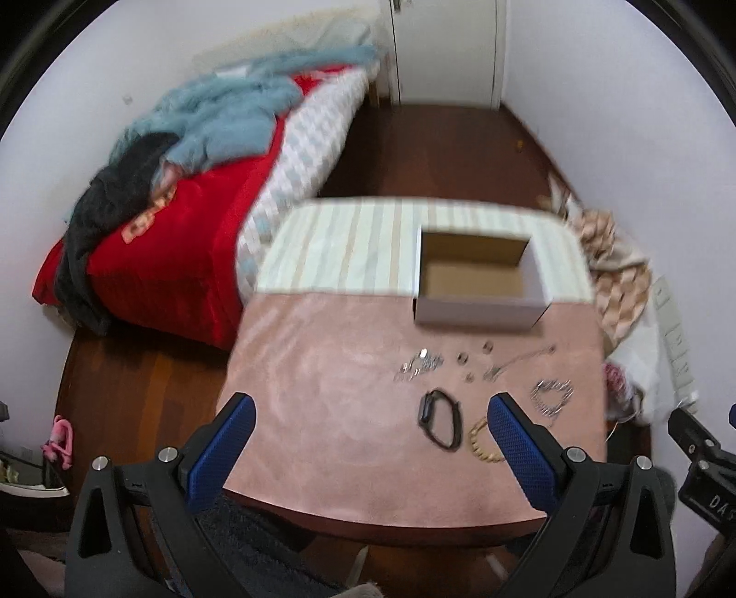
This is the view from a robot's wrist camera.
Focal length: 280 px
How much farther than the black wristband watch seen at (440,425) is the spot at pixel (206,306) from the camera? Reply in plain English.
About 222 mm further away.
what's the real distance the empty open cardboard box seen at (478,281) to the black wristband watch seen at (440,425)
Reply in plain English.
Straight line: 227 mm.
quick q: the empty open cardboard box seen at (478,281) under 230 mm from the cam?
No.
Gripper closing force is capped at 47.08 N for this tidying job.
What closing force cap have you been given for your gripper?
My gripper closing force is capped at 47.08 N.
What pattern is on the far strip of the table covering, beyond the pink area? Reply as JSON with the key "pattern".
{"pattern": "stripes"}
What's the distance between the spot at pixel (379,255) and the bed seen at (175,257)? Reply in plain English.
Around 420 mm.
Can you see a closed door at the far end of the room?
Yes, there is.
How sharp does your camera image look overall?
The image is somewhat soft and blurry, with fine details smeared.
